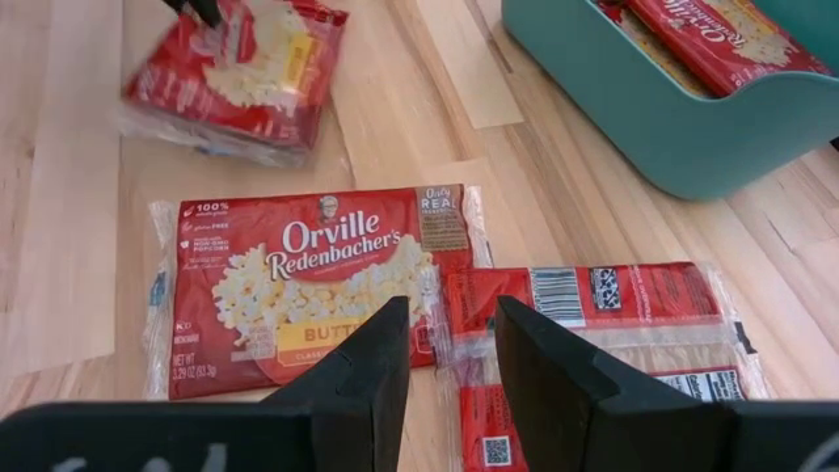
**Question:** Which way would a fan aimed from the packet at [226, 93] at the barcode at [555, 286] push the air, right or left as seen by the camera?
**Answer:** Right

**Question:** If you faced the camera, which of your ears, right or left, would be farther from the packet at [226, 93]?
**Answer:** Left

